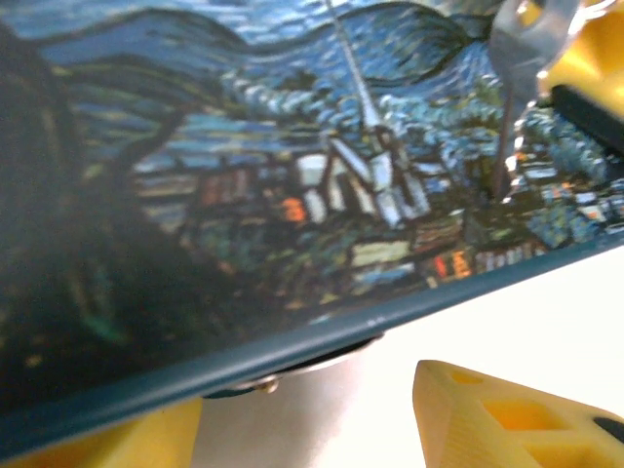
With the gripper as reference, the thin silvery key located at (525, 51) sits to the right.
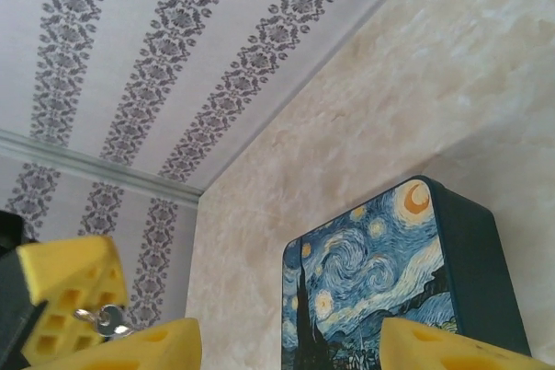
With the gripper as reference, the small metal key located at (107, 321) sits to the left.
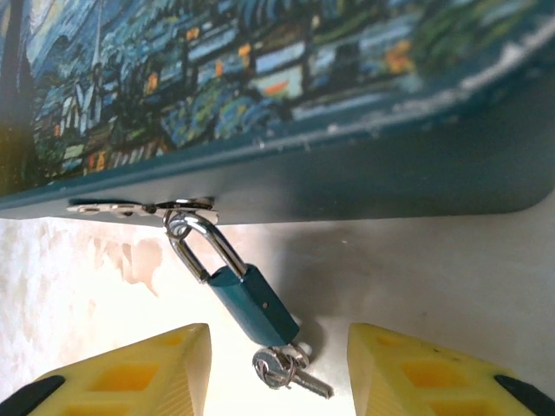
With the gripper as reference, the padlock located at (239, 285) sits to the left.
